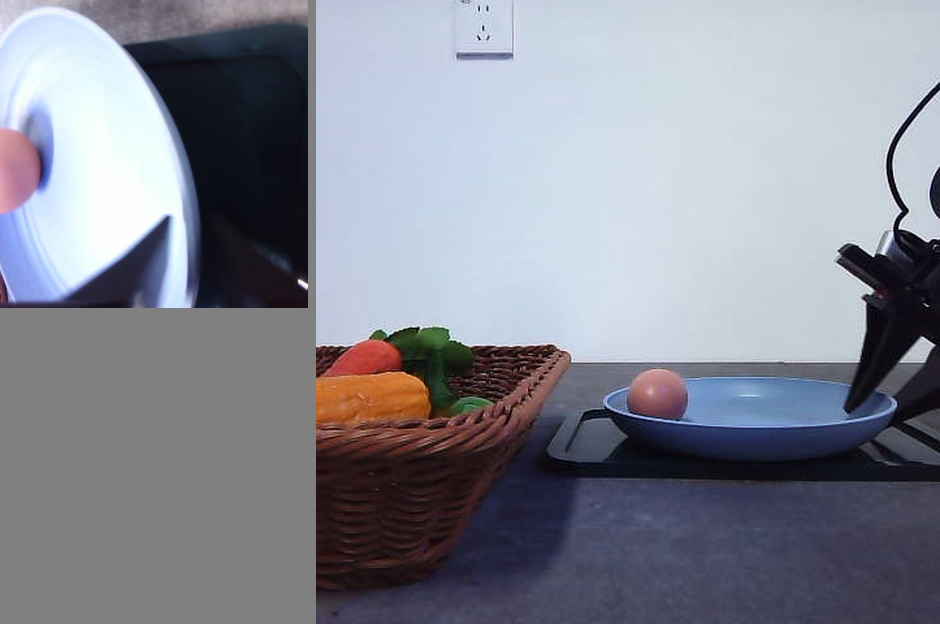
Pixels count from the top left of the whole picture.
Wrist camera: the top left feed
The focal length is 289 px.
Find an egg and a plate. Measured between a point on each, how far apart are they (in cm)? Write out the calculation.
Egg: at (6, 169), depth ≈ 17.9 cm
Plate: at (109, 161), depth ≈ 15.3 cm
Gap in the image plane ≈ 7.1 cm
Depth gap = 17.9 - 15.3 = 2.6 cm
Distance = √(gap in the image plane² + depth gap²) = √(7.1² + 2.6²) = 7.6 cm
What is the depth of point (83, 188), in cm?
17.4
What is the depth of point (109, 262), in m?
0.170
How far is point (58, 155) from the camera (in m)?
0.184
